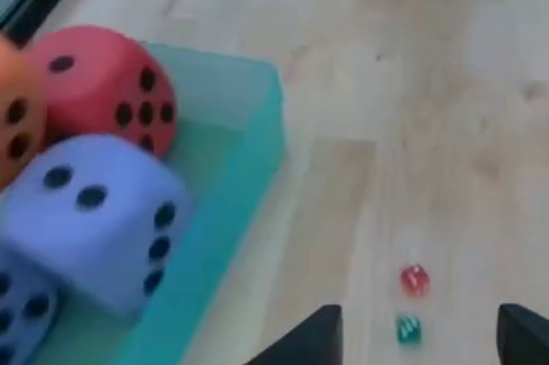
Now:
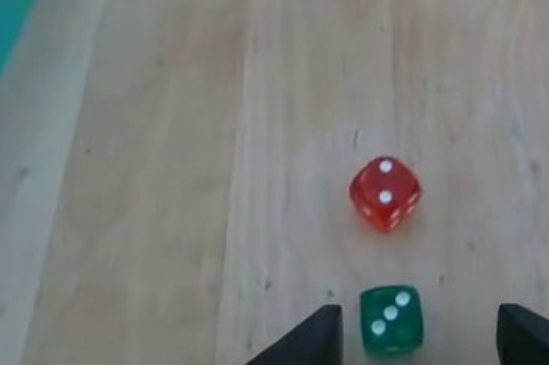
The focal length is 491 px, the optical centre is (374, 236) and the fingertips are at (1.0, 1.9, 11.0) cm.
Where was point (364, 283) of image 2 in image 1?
[399, 316]
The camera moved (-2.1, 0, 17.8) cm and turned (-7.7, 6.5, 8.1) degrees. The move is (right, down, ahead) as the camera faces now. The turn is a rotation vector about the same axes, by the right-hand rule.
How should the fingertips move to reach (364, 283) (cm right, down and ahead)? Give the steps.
In image 1: (399, 316)
Lens distortion: too large to triangulate
Depth ≈ 11.6 cm
Right of the camera = (x − centre x) × depth / focal length = (364 − 374) × 11.6 / 491 = -0.2 cm
Down from the camera = (y − centre y) × depth / focal length = (283 − 236) × 11.6 / 491 = 1.1 cm
From the fingertips = (right, down, depth) − fingertips = (-0.2, 1.1, 11.6) − (1.0, 1.9, 11.0) = (-1.2, -0.8, 0.6) cm
Between the fingers? maybe
